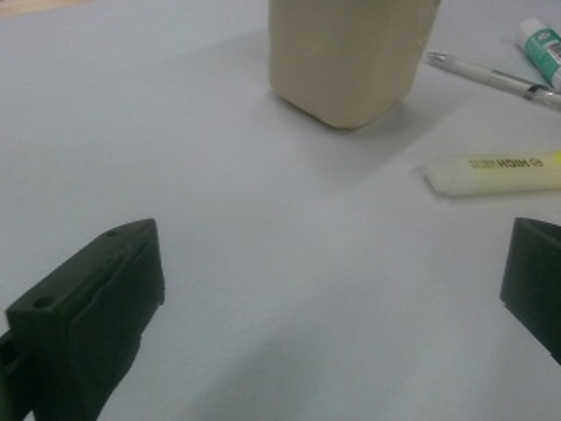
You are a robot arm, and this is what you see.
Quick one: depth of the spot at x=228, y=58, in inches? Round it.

Its depth is about 12 in.

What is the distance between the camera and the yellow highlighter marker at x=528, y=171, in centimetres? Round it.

About 21 cm from the camera.

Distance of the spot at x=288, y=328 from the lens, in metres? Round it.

I'd say 0.16 m.

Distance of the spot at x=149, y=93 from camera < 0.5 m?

Yes

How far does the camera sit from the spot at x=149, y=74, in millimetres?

278 mm or so.

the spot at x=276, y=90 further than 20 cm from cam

Yes

